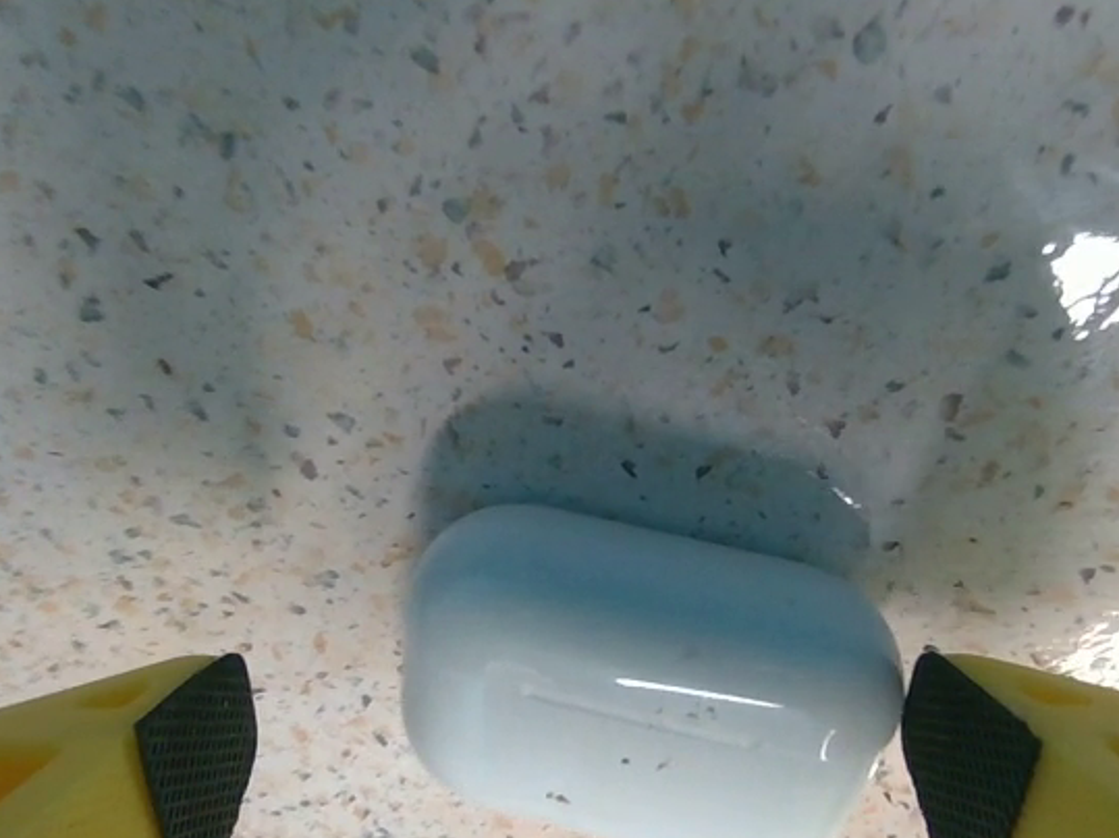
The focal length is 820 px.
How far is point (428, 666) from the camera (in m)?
0.098
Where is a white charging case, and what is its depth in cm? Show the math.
Location: (679, 697)
Opposite edges: (408, 637), (884, 744)
Apparent size = sqrt((884 - 408)**2 + (744 - 637)**2) = 488 px
Actual size ~ 5.7 cm
Distance from the camera = focal length * actual size / apparent size = 820 * 5.7 / 488 = 9.6 cm
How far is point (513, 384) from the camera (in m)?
0.099
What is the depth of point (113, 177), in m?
0.097
